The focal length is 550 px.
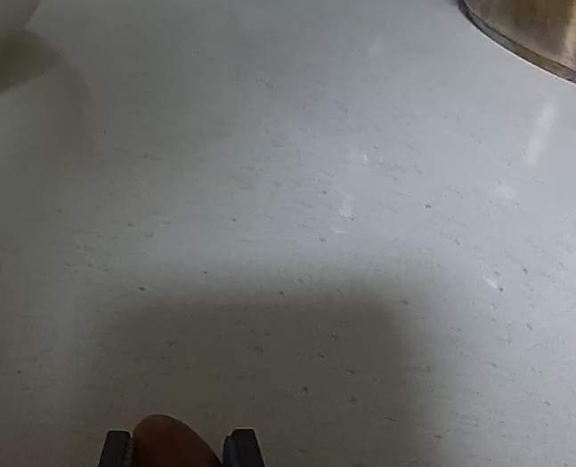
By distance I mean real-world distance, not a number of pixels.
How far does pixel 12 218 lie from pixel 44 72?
0.112 meters

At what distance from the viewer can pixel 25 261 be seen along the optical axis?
163mm

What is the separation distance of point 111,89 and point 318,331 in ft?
0.515

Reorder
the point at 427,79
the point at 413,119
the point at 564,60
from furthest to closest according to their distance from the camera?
1. the point at 564,60
2. the point at 427,79
3. the point at 413,119

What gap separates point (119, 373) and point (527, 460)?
115mm

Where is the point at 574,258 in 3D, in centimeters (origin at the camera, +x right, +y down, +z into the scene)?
(10.9, 0.6, 18.8)

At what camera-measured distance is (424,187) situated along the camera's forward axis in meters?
0.206

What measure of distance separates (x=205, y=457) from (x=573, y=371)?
0.384 ft

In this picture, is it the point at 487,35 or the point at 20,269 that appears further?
the point at 487,35

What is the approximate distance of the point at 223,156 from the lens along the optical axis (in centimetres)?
20.9

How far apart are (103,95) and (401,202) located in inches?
5.54

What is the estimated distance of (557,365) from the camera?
154 millimetres

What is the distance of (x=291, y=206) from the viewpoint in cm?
19.1

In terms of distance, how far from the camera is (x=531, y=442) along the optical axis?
134mm

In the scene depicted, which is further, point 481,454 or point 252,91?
point 252,91

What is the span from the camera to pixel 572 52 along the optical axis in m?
0.286

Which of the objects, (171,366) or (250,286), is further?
(250,286)

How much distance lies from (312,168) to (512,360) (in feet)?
0.329

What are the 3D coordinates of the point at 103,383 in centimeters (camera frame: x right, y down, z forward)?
(-4.8, 4.0, 13.6)

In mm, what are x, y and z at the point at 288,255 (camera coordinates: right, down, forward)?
(0, 7, 175)

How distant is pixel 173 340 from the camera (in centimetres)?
14.8

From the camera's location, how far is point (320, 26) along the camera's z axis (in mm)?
306

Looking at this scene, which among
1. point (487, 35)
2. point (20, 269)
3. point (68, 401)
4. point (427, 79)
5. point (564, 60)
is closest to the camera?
point (68, 401)
